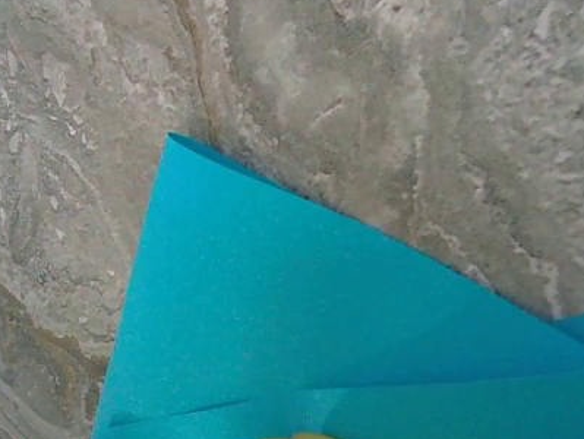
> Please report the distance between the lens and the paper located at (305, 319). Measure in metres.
approximately 0.087 metres
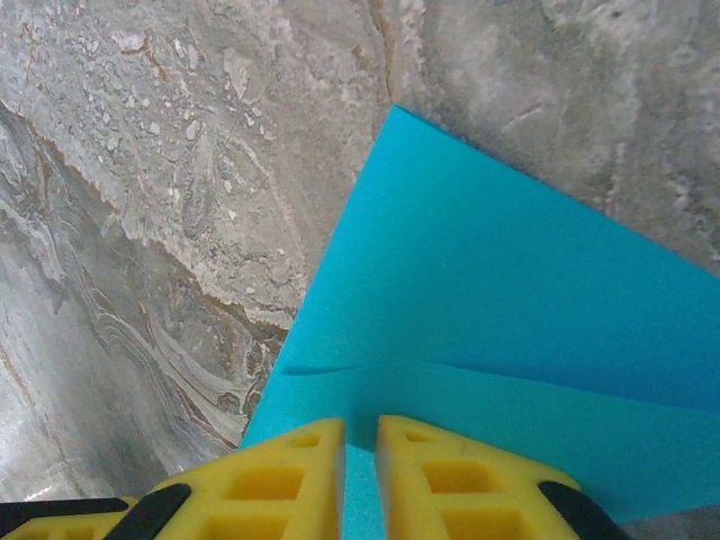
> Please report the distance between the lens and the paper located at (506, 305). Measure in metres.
approximately 0.073 metres
